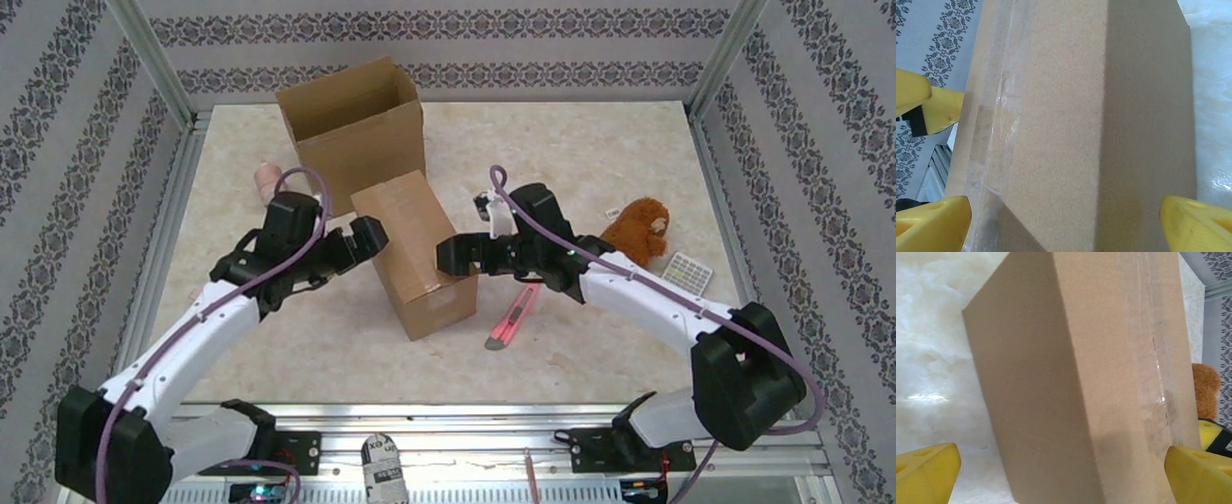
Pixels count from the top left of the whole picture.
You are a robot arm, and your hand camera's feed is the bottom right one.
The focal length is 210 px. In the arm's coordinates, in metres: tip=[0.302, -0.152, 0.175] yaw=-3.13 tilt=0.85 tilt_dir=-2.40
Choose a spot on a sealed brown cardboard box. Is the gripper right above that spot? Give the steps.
Sealed brown cardboard box: at (1069, 378)
Where the gripper would land: (962, 420)
Offset right in the picture ≈ 0.006 m
Offset up in the picture ≈ 0.036 m
Picture right, in the arm's axes = (cos(yaw), sin(yaw)) = (cos(-3.13), sin(-3.13)) = (-1.000, -0.012)
Picture up, in the arm's axes = (-sin(yaw), cos(yaw)) = (0.012, -1.000)
Move = offset right × picture right + offset up × picture up = 0.006 × (-1.000, -0.012) + 0.036 × (0.012, -1.000) = (-0.006, -0.036) m
Goal = tip + move = (0.302, -0.152) + (-0.006, -0.036) = (0.296, -0.188) m
Length of the move = √((-0.006)² + (-0.036)²) = 0.036 m
Lined up (within 0.02 m)? 0.036 ≥ 0.02, so no
